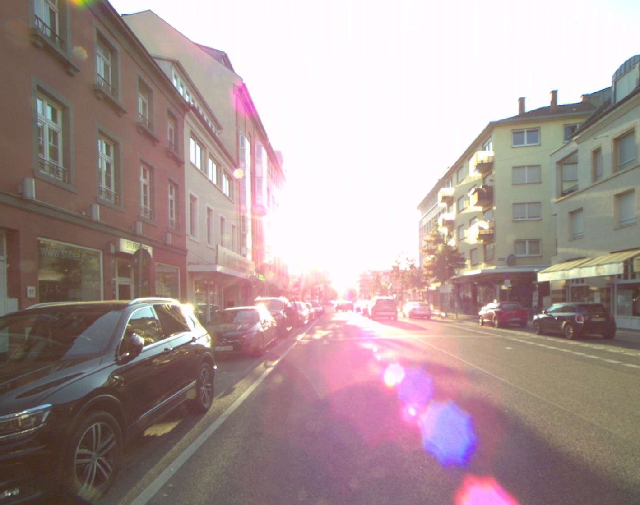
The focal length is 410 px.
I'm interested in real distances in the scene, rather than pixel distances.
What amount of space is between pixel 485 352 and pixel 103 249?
1127 centimetres

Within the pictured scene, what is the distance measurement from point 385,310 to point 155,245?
1691cm

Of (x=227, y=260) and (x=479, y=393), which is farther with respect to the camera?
(x=227, y=260)

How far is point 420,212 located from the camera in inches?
2625

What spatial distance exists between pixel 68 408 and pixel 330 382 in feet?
18.2

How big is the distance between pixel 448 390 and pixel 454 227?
4226 cm

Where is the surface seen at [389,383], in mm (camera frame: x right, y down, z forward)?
(1368, 2562, 7651)

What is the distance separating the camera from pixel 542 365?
9328 millimetres

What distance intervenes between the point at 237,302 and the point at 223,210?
614cm

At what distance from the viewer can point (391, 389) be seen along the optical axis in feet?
23.4

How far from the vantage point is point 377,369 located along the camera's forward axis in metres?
9.15

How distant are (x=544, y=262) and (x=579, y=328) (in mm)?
20411

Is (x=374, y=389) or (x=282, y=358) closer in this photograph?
(x=374, y=389)

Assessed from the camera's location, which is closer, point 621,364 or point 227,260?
point 621,364

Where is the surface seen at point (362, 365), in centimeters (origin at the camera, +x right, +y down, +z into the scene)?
(107, 281, 982)

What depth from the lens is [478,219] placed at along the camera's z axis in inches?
1372

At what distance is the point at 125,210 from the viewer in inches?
532

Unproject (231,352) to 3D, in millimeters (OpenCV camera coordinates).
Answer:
(-2346, 2725, 11056)

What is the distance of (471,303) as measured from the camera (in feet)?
134

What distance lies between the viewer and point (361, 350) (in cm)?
1277

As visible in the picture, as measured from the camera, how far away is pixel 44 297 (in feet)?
34.5

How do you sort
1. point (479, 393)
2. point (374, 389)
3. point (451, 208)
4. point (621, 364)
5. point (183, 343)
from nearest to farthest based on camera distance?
point (183, 343) → point (479, 393) → point (374, 389) → point (621, 364) → point (451, 208)

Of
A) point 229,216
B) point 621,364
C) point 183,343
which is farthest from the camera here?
point 229,216
